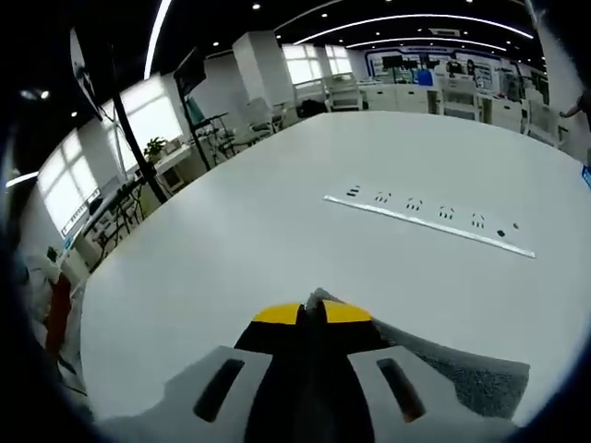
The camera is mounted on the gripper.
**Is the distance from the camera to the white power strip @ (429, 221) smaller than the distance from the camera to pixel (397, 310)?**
nope

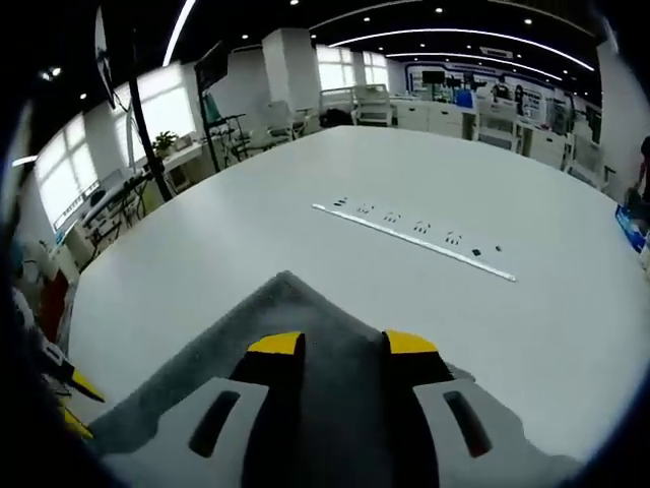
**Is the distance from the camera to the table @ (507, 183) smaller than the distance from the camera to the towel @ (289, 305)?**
nope

